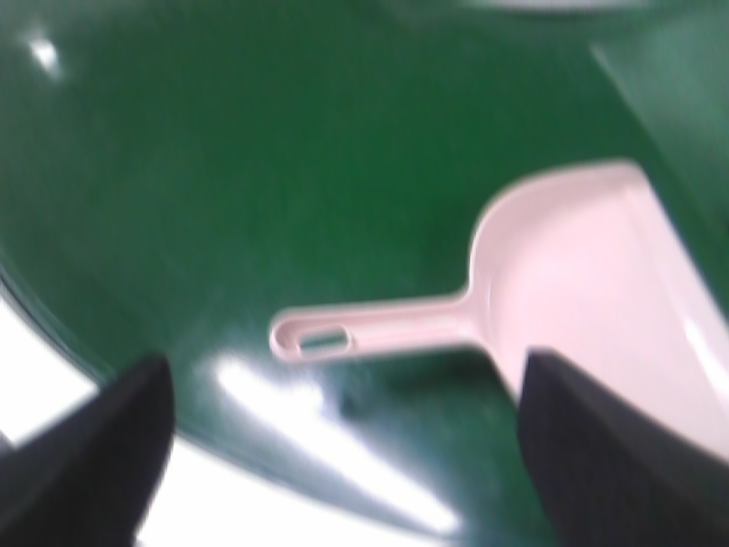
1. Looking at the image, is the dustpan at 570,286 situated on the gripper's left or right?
Right
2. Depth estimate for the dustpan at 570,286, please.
~40.8 cm
